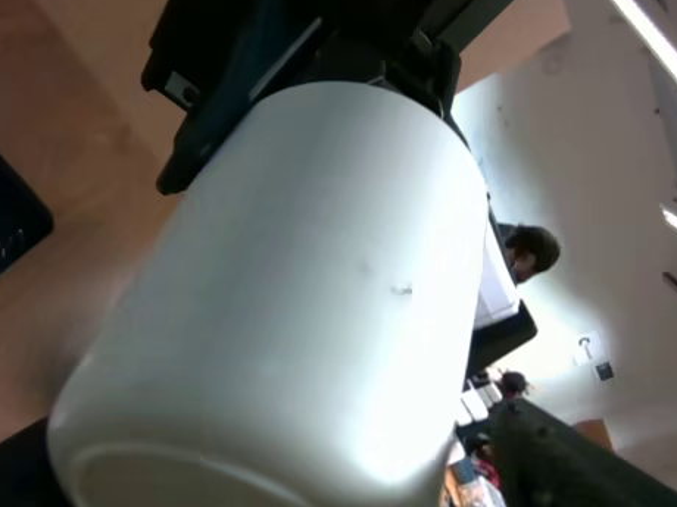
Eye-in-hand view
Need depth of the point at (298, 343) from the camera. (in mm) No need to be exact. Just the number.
66
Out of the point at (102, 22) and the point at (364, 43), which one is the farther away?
point at (102, 22)
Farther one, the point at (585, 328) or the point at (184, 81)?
point at (585, 328)
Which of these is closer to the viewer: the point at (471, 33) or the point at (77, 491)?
point at (77, 491)
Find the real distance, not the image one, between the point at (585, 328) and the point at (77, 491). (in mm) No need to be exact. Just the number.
5425
